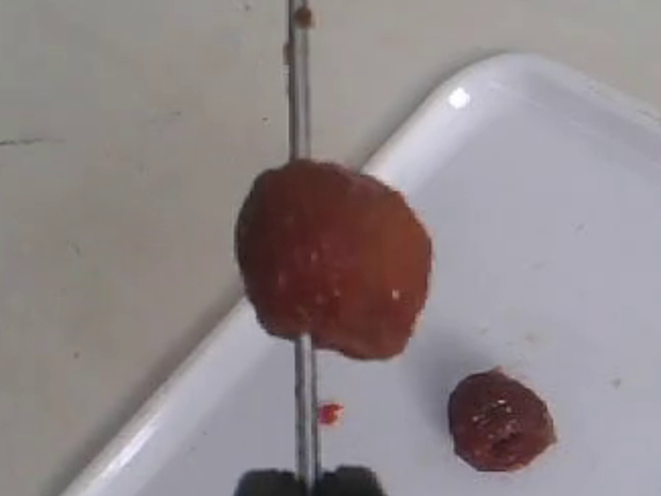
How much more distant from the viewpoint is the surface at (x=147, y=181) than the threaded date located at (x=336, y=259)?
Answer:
328 mm
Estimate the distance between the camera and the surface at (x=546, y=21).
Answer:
369 mm
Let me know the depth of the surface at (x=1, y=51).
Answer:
558 mm
